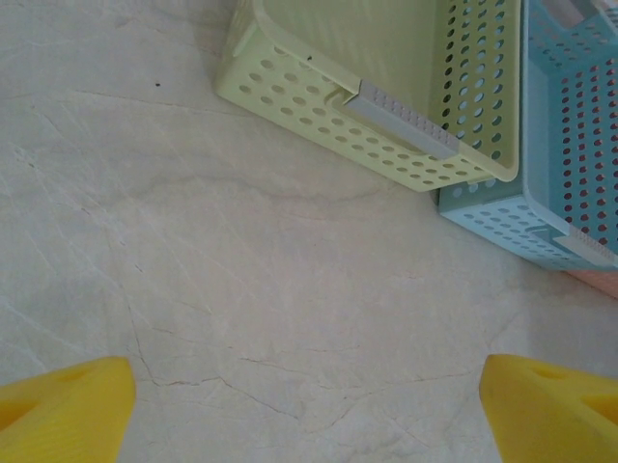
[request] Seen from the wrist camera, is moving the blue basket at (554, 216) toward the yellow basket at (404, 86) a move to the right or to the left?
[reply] left
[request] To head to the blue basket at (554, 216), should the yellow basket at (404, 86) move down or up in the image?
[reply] down
